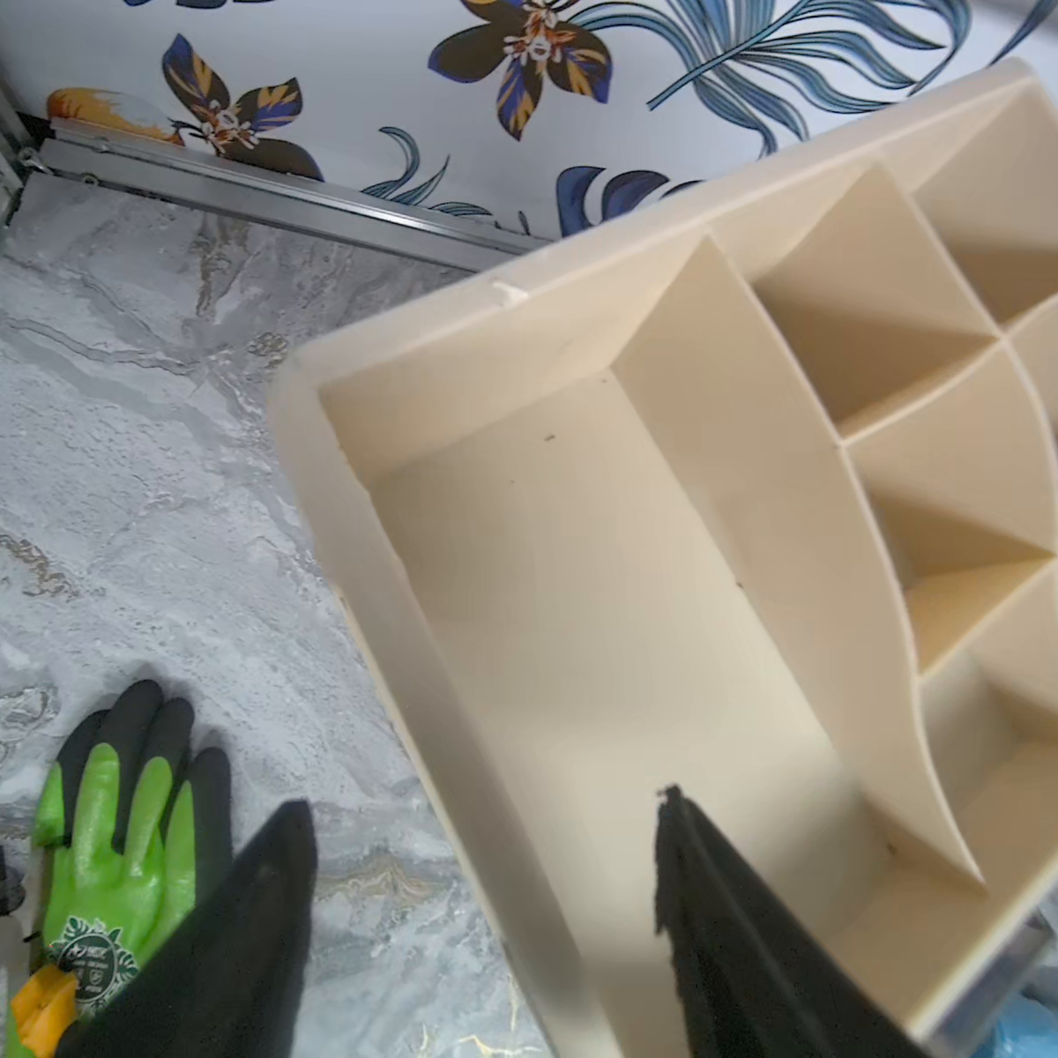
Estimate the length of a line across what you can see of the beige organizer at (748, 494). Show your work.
Actual span ≈ 16.1 cm
Edge pixels: (660, 203), (973, 975)
Span in the image = √((973 - 660)² + (975 - 203)²) = 833 px
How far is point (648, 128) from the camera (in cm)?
38.6
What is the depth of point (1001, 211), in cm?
16.6
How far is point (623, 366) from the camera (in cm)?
16.2
